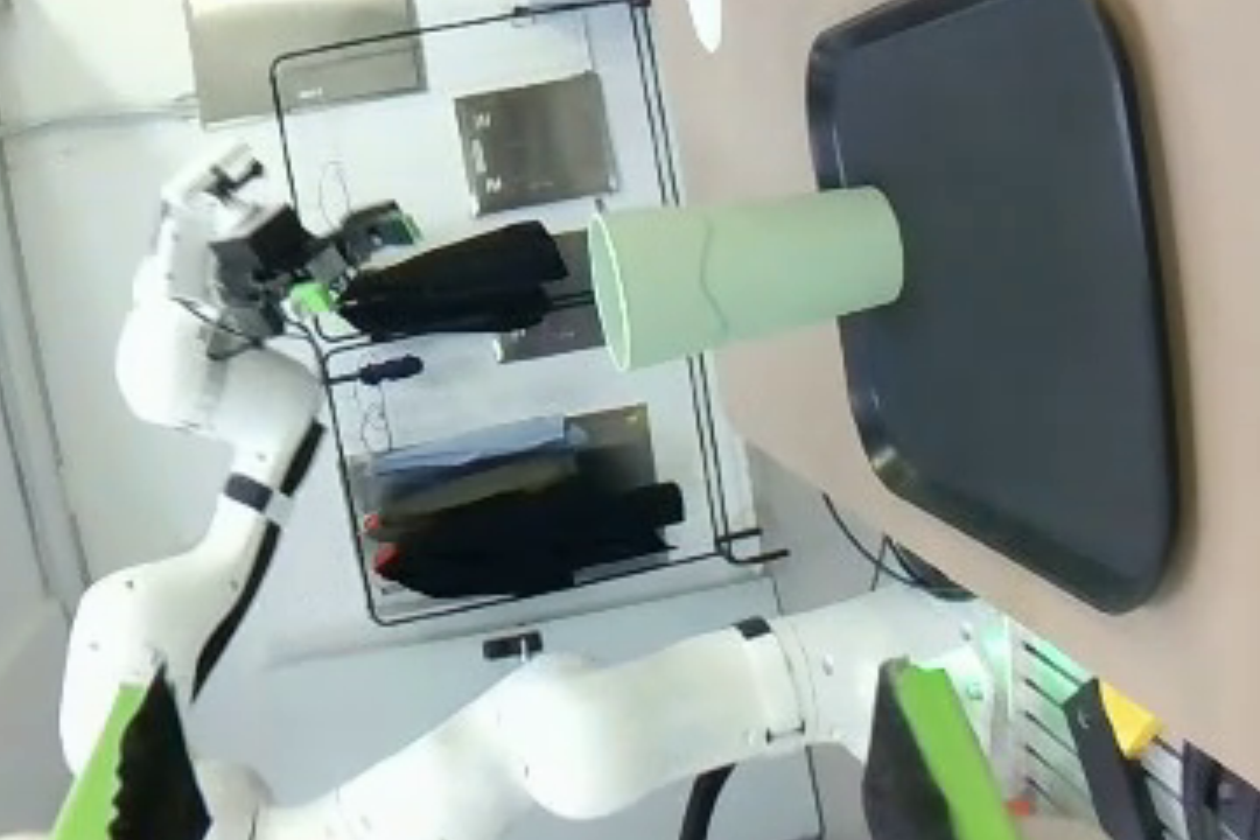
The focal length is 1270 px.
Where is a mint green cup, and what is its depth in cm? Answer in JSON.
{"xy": [687, 278], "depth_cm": 63.1}
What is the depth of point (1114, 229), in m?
0.433
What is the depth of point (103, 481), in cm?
429.4
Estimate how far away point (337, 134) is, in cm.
421.6
